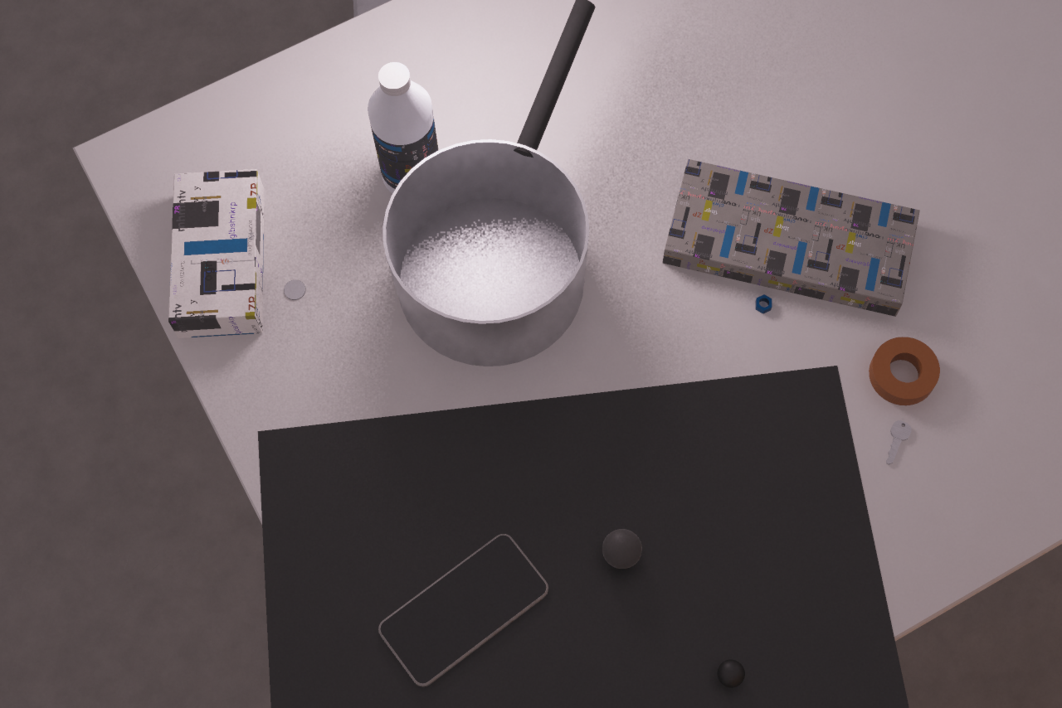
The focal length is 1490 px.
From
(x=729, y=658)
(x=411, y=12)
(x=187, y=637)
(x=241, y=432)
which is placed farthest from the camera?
(x=187, y=637)

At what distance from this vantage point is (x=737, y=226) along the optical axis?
1.534m

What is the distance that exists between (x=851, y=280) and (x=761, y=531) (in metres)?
0.274

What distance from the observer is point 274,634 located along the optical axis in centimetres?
141.2

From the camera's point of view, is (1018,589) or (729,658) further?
(1018,589)

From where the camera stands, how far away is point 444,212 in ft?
5.176

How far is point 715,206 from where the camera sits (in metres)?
1.543

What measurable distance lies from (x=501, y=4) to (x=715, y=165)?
323 millimetres

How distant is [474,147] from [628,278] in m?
0.212

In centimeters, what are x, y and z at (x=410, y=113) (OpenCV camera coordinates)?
(-11.8, -23.5, 145.6)

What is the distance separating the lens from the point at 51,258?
2.608 metres

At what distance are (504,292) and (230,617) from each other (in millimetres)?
1049

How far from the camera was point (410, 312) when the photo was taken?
1478 millimetres

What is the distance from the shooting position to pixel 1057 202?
1575 millimetres

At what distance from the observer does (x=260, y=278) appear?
154.2 cm

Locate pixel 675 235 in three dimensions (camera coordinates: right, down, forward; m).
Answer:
(0.148, -0.121, 1.531)

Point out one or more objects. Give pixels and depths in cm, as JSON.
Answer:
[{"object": "bottle", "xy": [401, 123], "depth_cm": 146.0}, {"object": "coin", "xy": [294, 289], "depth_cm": 154.8}]

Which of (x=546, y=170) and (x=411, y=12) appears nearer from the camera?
(x=546, y=170)
